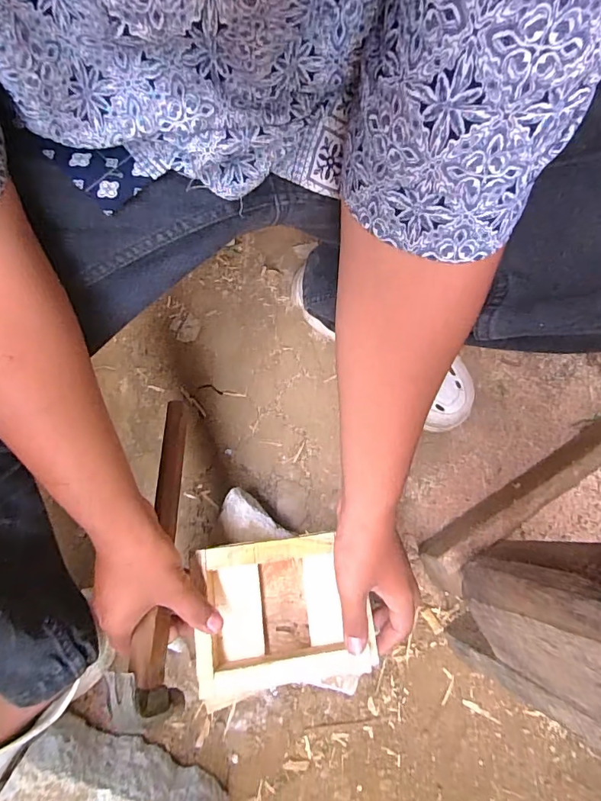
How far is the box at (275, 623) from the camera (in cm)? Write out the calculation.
Edge pixels: (193, 632), (375, 631)
Real size across the line of sight ≈ 17.1 cm
Size in pixels = sqrt((375 - 193)^2 + (632 - 631)^2) = 182 px
Focal length ≈ 450 px
Depth = focal length * real size / size in pixels = 450 * 17.1 / 182 = 42.3 cm
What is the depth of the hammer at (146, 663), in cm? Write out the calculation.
Edge pixels: (169, 402), (165, 720)
Real size across the line of sight ≈ 29.7 cm
Size in pixels = sqrt((169 - 165)^2 + (720 - 402)^2) = 318 px
Depth = focal length * real size / size in pixels = 450 * 29.7 / 318 = 42.0 cm
